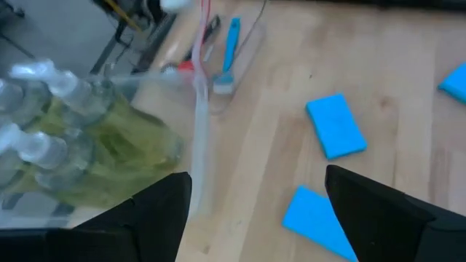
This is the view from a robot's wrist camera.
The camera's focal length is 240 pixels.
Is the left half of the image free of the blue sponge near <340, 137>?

yes

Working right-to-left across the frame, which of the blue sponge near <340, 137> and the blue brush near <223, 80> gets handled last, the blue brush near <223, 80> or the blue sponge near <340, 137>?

the blue brush

